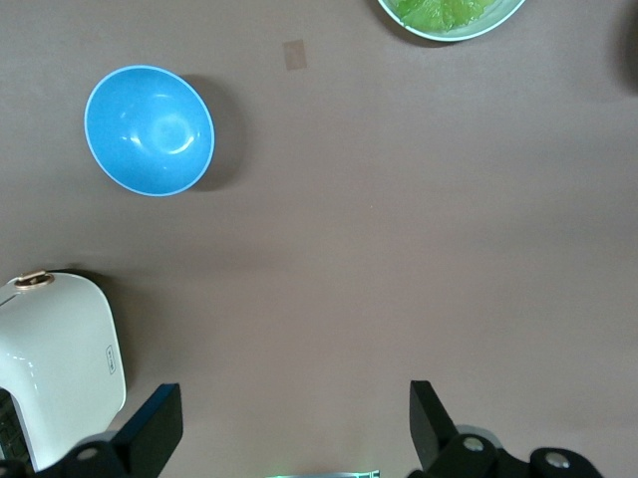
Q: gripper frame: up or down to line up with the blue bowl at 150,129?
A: It's up.
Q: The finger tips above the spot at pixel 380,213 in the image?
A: No.
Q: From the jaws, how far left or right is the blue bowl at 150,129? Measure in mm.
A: It's 190 millimetres to the left.
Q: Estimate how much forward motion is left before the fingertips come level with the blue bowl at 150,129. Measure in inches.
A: Roughly 11.7 inches ahead of the tips.
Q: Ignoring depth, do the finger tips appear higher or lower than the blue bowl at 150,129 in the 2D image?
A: The finger tips are lower in the 2D image.
